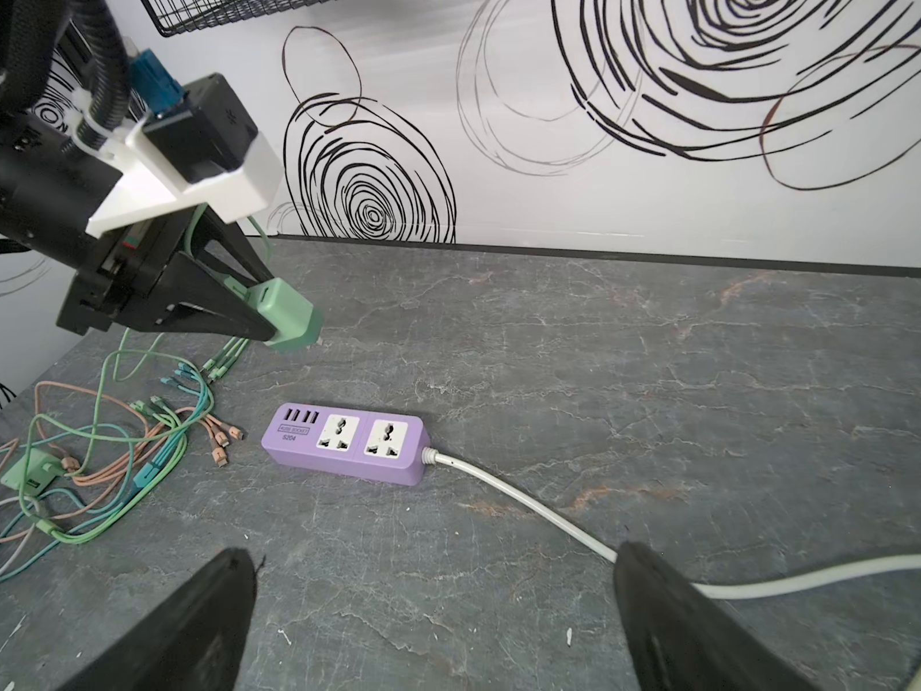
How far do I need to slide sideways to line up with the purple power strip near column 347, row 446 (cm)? left by 7.4 cm
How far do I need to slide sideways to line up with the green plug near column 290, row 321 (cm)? left by 9.2 cm
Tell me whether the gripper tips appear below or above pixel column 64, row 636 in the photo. above
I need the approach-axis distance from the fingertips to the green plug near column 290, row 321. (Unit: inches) 7.0 in
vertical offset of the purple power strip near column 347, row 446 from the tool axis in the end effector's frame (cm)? down by 15.0 cm
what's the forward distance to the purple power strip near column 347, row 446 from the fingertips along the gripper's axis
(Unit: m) 0.214 m
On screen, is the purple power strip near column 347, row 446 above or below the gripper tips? above
